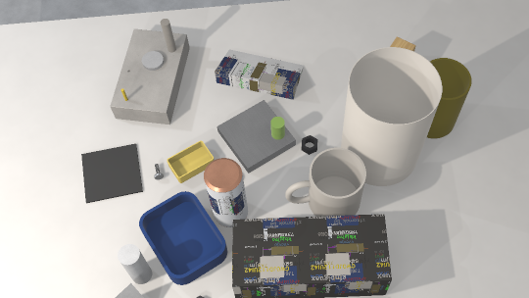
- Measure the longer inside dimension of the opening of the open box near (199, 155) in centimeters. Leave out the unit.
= 6
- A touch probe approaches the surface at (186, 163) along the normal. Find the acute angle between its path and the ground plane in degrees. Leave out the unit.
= 89
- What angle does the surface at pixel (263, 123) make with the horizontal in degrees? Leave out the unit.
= 0
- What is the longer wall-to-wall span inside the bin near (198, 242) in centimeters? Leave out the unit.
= 11
